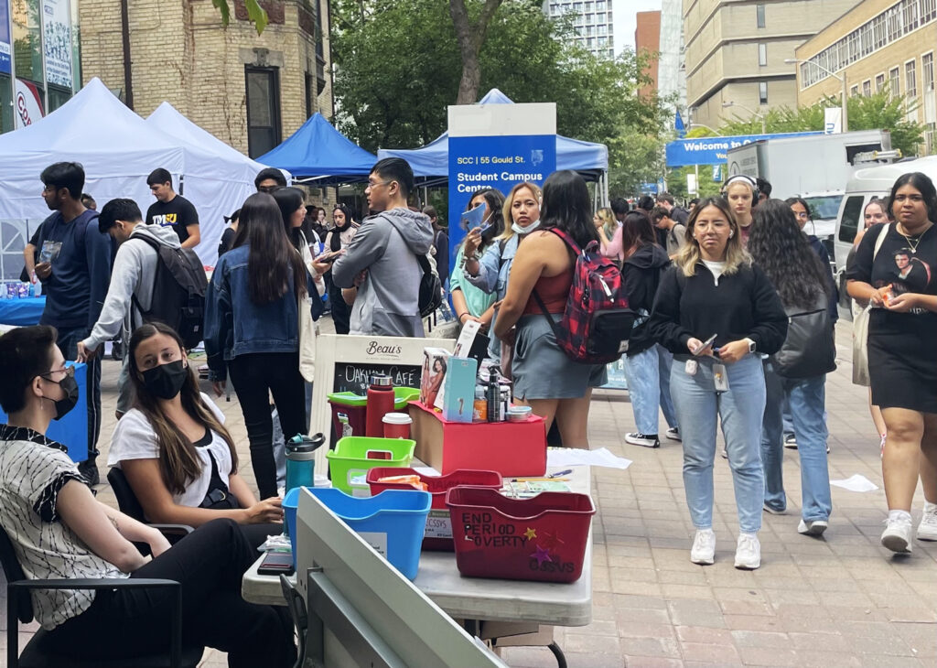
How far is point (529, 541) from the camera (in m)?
2.811
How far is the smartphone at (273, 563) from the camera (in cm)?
290.6
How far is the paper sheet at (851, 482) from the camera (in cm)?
757.4
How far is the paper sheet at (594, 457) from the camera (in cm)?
424.2
